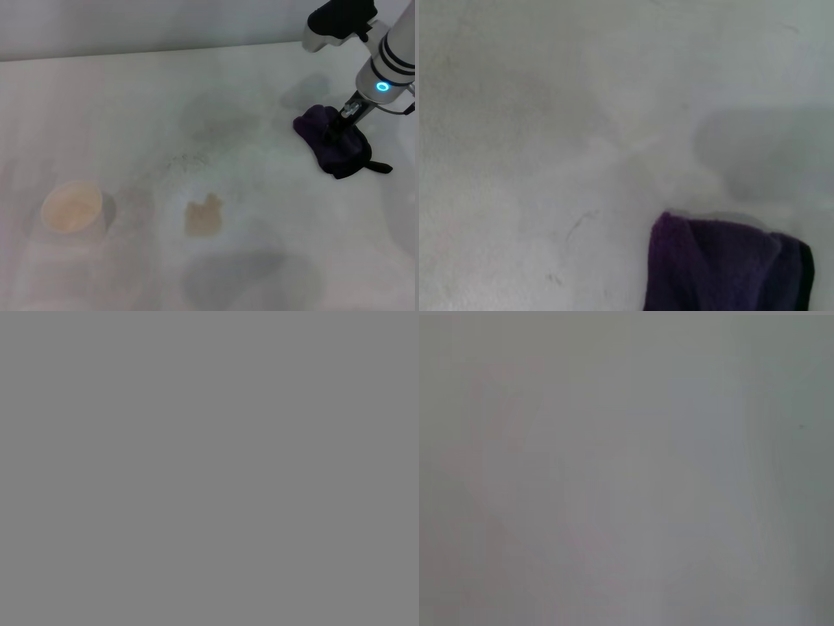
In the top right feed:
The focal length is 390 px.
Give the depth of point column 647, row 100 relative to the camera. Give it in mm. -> 228 millimetres
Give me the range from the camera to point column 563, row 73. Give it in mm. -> 225 millimetres
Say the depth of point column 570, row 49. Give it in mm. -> 227 millimetres
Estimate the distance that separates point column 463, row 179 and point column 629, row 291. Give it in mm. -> 108 millimetres
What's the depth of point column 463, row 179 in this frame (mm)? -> 211 millimetres
